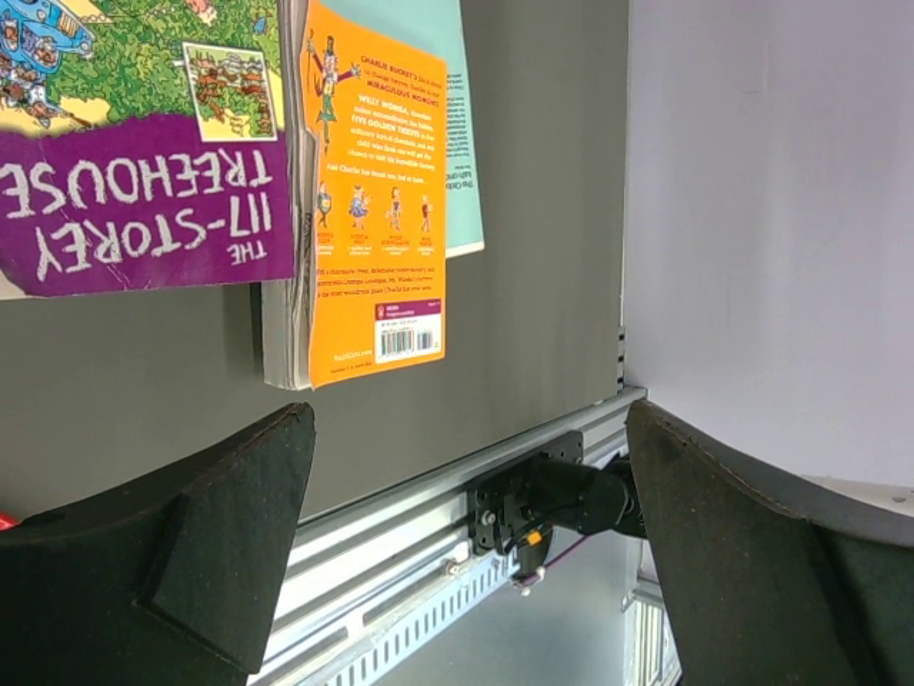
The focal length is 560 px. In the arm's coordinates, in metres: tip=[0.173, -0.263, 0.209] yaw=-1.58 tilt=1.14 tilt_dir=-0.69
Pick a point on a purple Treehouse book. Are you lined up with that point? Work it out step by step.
Purple Treehouse book: at (144, 179)
Where the gripper would land if it went straight down: (145, 366)
Gap right in the image ~ -0.019 m
Gap up in the image ~ 0.078 m
Image right, in the arm's axes = (cos(yaw), sin(yaw)) = (cos(-1.58), sin(-1.58)) = (-0.009, -1.000)
Image up, in the arm's axes = (-sin(yaw), cos(yaw)) = (1.000, -0.009)
Move = gap right * image right + gap up * image up = -0.019 * (-0.009, -1.000) + 0.078 * (1.000, -0.009) = (0.078, 0.018) m
New position = tip + move = (0.173, -0.263) + (0.078, 0.018) = (0.251, -0.245) m
Distance to move = sqrt(0.078**2 + 0.018**2) = 0.080 m
Lined up (within 0.02 m)? 0.080 >= 0.02, so no
